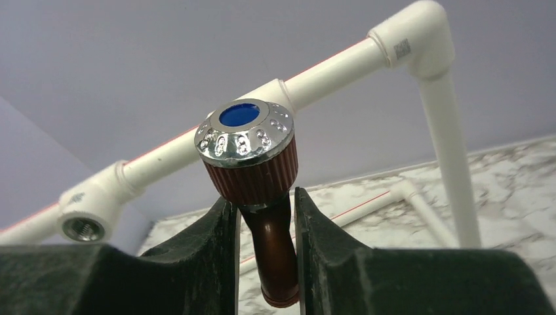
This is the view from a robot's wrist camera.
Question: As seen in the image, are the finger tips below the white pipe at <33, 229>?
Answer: No.

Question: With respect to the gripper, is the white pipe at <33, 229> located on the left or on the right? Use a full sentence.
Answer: Aligning the TCP with the white pipe at <33, 229> requires a shift to the left.

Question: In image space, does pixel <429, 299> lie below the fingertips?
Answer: Yes.

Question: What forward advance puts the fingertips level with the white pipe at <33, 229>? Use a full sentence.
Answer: The remaining forward travel before the fingers are even with the white pipe at <33, 229> is 27 mm.

